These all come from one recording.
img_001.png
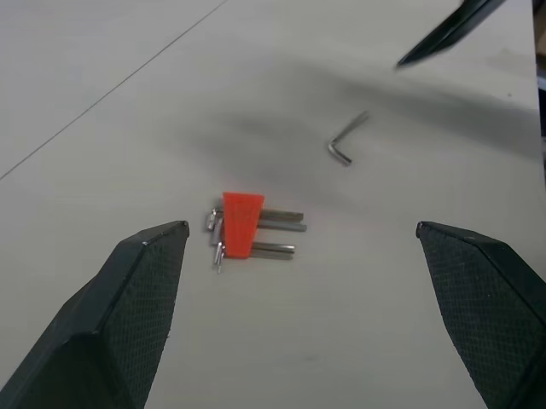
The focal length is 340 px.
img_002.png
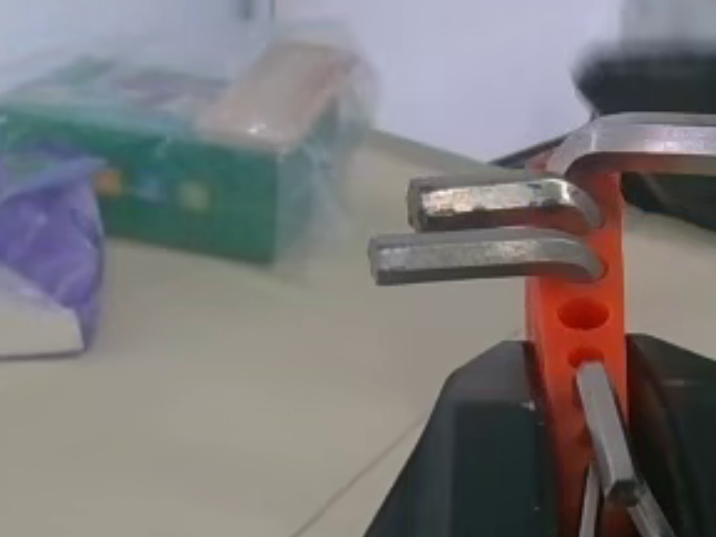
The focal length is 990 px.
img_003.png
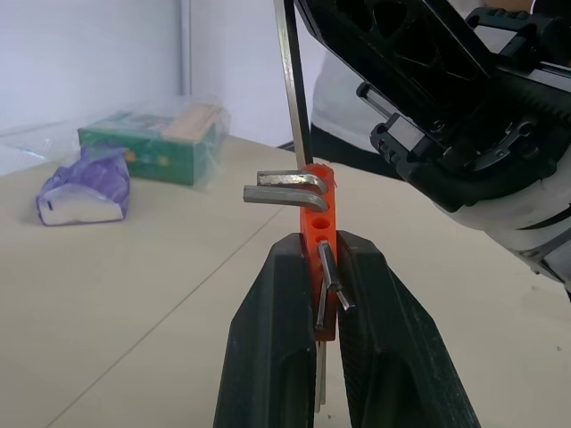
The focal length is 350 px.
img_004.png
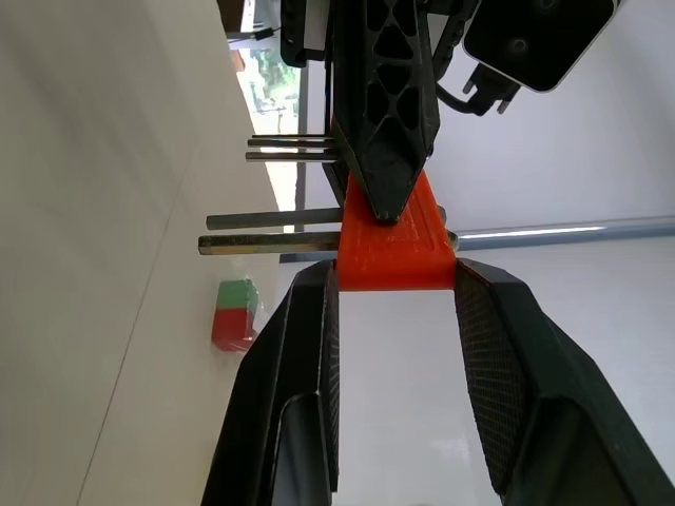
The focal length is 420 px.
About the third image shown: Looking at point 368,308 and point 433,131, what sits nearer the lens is point 368,308.
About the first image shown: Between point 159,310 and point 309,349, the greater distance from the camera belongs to point 309,349.
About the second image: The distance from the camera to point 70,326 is 46.6 cm.
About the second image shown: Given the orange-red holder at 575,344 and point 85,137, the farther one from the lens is point 85,137.
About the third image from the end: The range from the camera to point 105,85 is 62.6 cm.
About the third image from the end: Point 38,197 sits 49.5 cm from the camera.
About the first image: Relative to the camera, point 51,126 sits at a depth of 26.8 cm.
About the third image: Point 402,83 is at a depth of 9.3 cm.
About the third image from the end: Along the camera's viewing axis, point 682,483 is 6.8 cm out.
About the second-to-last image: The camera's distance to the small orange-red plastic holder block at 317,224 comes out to 9.0 cm.
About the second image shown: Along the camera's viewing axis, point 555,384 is 8.4 cm out.
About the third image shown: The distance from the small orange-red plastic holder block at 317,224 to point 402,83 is 4.4 cm.
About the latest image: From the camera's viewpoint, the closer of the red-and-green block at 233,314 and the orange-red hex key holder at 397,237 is the orange-red hex key holder.
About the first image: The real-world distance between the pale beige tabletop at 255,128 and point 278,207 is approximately 8.3 cm.
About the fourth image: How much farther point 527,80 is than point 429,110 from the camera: 4.5 cm.
